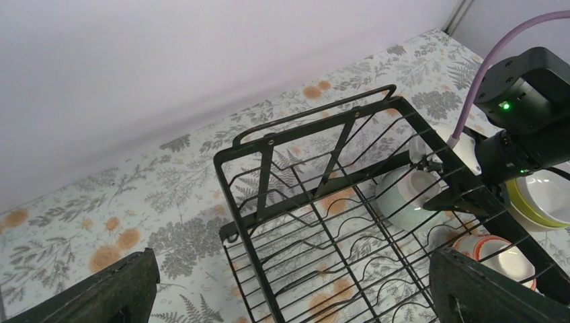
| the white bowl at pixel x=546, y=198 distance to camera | 48.5 centimeters. |
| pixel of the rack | x=229, y=195 |
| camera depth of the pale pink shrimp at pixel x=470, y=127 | No pale pink shrimp visible. |
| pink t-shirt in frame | No. |
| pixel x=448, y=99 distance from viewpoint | 68.4 centimeters. |
